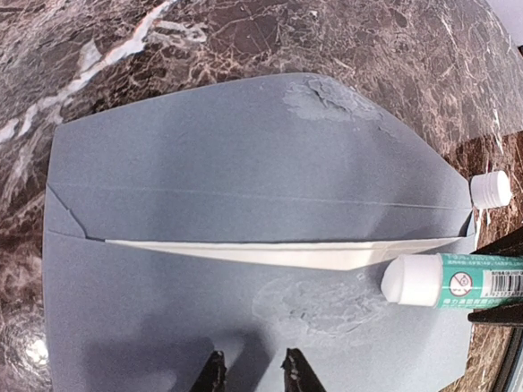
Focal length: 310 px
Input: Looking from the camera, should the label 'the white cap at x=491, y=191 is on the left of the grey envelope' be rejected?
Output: yes
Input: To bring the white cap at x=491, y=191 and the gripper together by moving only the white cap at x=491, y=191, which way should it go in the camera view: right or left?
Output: left
